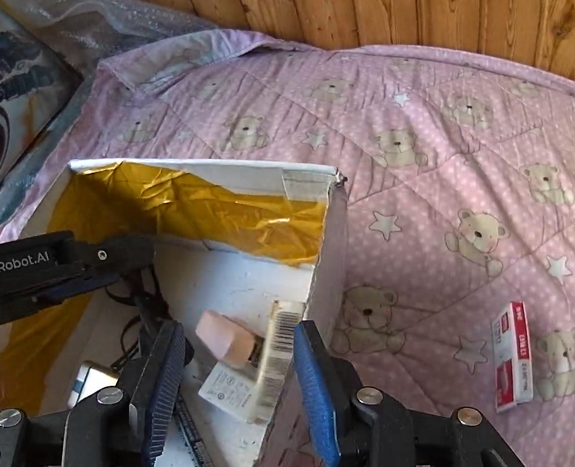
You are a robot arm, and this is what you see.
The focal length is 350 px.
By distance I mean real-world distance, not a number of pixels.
I'm wondering how far the point at <139, 22> is from the point at <459, 55>. It comes to 51.8 cm.
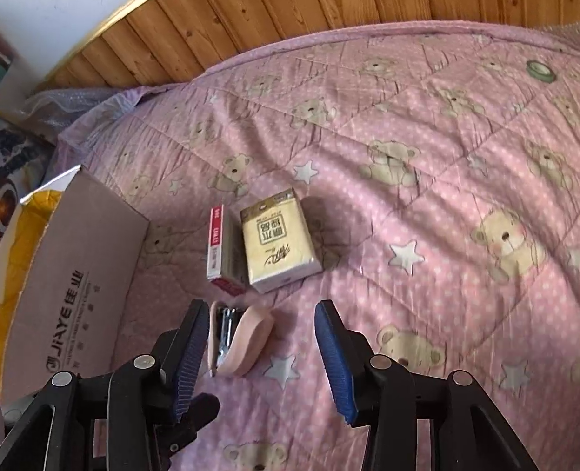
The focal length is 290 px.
I'm wondering how far the point at <497, 173> is from the point at <124, 28>. It comes to 67.7 cm.
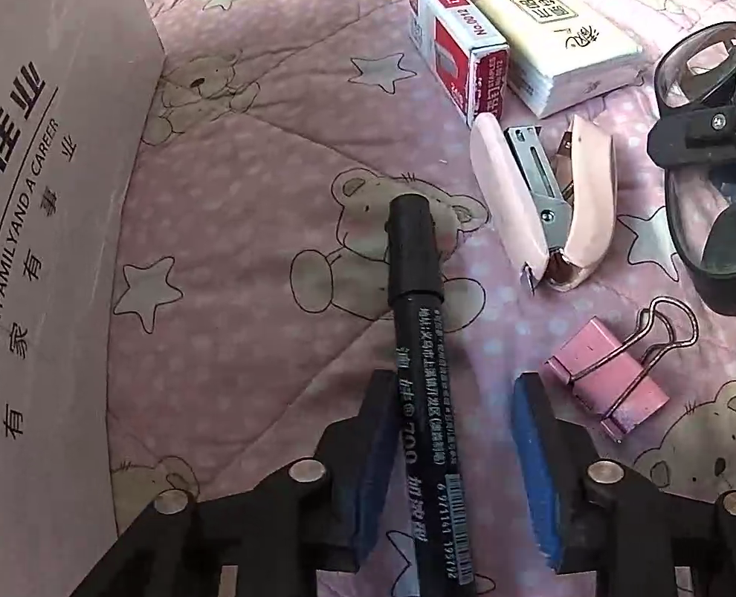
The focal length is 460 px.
I'm wondering how far the point at <532, 363> is from the point at <420, 76>. It comes to 12.6 cm.
